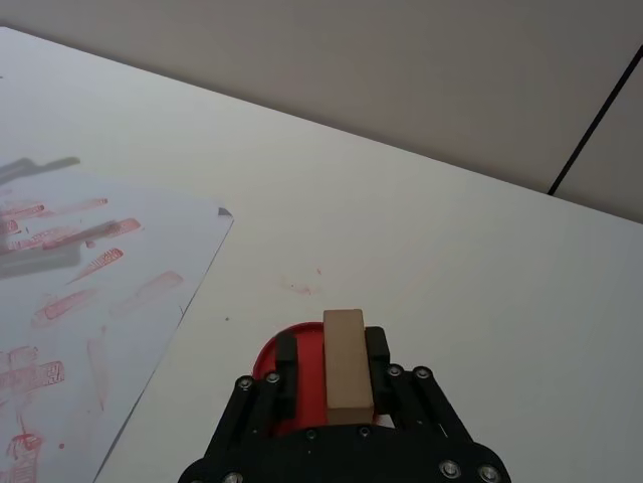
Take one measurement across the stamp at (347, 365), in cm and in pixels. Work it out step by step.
Actual span ≈ 1.7 cm
Edge pixels: (324, 367), (368, 365)
Span in pixels = √((368 - 324)² + (367 - 365)²) = 44 px
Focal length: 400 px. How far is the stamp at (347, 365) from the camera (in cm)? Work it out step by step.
Distance from the camera = focal length · actual span / span in pixels = 400 · 1.7 / 44 = 15.5 cm
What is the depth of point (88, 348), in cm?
20.6
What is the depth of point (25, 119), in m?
0.328
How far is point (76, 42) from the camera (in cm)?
43.3
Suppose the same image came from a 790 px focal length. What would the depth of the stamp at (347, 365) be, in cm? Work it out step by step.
Distance from the camera = focal length · actual span / span in pixels = 790 · 1.7 / 44 = 30.5 cm
